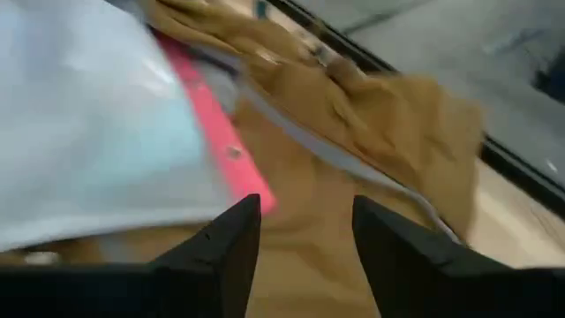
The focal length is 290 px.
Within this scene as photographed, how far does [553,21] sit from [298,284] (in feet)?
11.30

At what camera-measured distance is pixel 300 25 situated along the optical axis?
1.554 feet

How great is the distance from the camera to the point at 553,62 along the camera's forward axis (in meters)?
2.03

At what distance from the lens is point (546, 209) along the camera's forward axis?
28.8 cm

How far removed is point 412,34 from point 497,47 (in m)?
0.65

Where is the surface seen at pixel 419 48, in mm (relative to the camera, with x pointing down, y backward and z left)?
(-853, -2209, -1081)

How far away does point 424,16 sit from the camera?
2.48 m

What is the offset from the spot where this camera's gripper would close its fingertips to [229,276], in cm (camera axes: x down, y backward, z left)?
(0.8, 4.5, 2.2)

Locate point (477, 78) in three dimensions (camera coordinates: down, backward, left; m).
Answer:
(-0.563, -2.006, -1.392)

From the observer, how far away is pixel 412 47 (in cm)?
221.7

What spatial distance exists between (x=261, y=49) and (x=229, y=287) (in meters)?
0.30

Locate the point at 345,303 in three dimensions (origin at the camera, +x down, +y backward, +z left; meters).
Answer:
(0.102, -0.198, -0.045)

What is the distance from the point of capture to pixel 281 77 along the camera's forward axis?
0.29 metres

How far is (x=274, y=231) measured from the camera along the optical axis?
0.22 meters

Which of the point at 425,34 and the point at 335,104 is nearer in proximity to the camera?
the point at 335,104

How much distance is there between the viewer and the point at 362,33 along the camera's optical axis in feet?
7.66

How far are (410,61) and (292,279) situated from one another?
7.500 feet

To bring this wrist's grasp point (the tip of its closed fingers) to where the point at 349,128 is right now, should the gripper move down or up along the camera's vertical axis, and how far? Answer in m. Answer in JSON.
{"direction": "up", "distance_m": 0.047}

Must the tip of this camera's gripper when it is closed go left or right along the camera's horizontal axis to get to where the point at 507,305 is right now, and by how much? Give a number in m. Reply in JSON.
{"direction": "right", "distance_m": 0.023}

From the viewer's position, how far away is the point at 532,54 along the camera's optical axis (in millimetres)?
2166

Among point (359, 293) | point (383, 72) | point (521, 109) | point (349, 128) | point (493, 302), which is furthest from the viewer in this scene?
point (521, 109)

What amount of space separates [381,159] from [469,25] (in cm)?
284.3

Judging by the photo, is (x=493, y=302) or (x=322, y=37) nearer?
(x=493, y=302)

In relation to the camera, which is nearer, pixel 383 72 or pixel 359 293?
pixel 359 293

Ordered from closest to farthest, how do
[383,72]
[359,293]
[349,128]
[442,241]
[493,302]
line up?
[493,302] → [442,241] → [359,293] → [349,128] → [383,72]

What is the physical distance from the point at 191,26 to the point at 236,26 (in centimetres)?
5.2

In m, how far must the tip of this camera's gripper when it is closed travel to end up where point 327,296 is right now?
0.12
